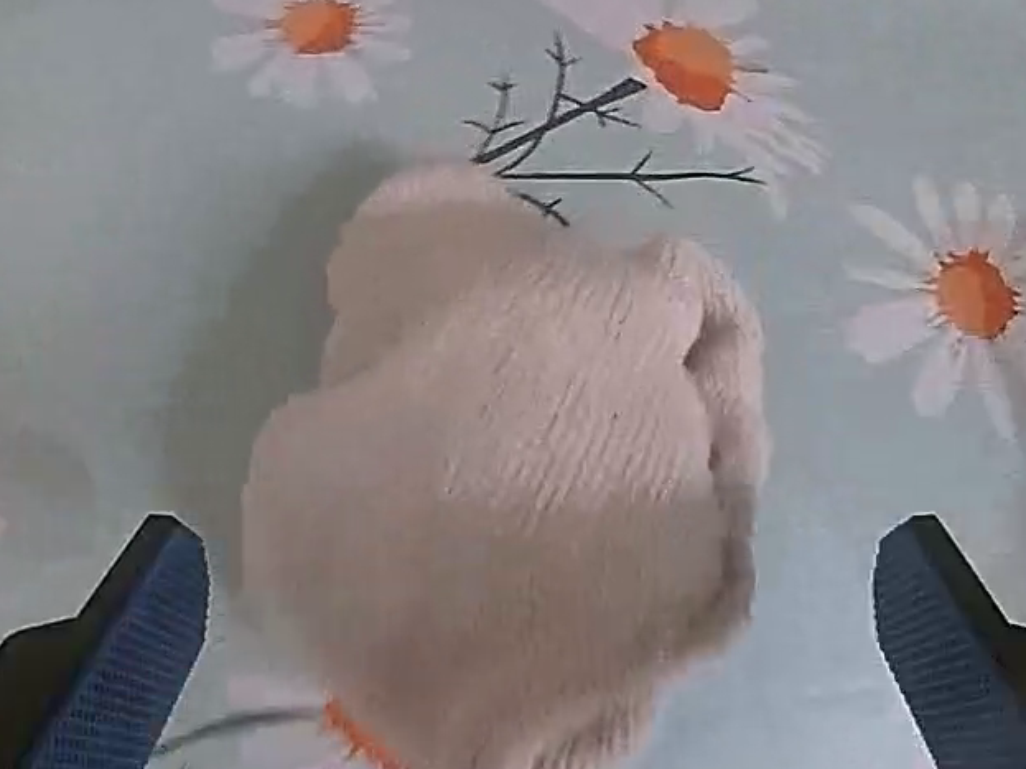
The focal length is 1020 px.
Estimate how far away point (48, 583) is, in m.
0.148
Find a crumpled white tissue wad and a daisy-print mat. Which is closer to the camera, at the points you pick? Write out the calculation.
Crumpled white tissue wad: pixel (509, 470), depth ≈ 11.7 cm
Daisy-print mat: pixel (873, 23), depth ≈ 21.7 cm
Comparison: 11.7 < 21.7
Closer to the camera: crumpled white tissue wad
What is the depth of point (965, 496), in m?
0.176
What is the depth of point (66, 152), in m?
0.178
